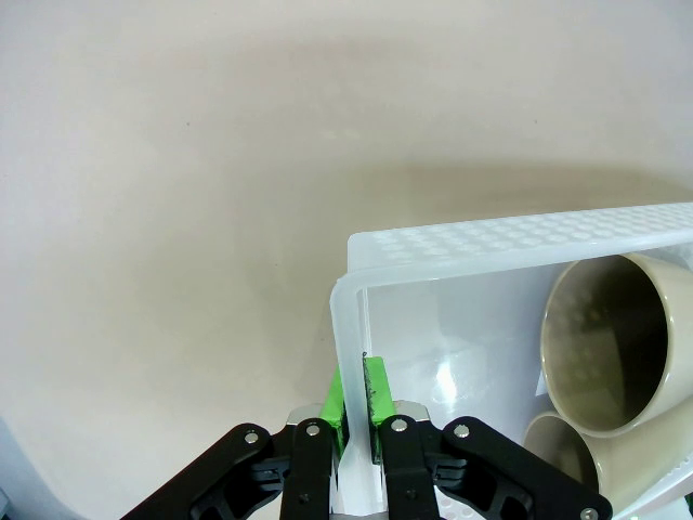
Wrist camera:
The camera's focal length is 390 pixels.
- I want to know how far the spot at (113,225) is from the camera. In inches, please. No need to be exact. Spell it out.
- Eight inches.
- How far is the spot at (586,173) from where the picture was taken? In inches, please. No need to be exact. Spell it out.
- Seven inches.
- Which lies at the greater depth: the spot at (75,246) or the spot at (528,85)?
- The spot at (75,246).
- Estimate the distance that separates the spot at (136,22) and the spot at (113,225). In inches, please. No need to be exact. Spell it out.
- Five inches.
